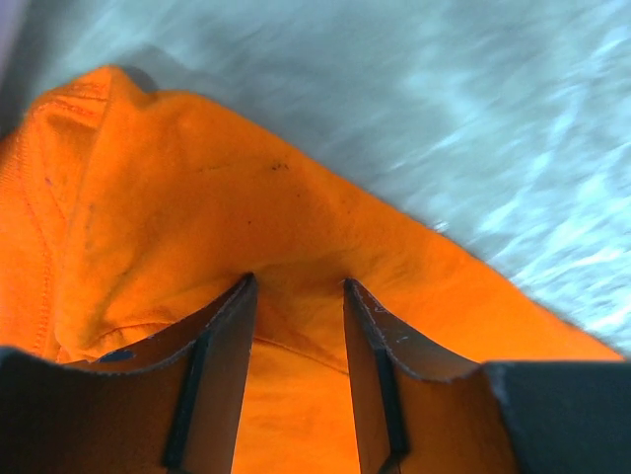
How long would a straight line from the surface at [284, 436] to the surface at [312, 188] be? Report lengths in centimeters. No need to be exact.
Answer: Straight line: 13 centimeters.
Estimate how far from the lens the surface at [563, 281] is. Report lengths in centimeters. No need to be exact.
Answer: Approximately 19 centimeters.
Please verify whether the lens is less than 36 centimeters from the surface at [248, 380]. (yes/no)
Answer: Yes
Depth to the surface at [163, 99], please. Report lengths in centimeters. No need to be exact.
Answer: About 11 centimeters.
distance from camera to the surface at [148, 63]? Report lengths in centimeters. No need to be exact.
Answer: About 11 centimeters from the camera.
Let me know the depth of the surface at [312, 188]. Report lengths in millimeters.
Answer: The depth is 130 millimeters.
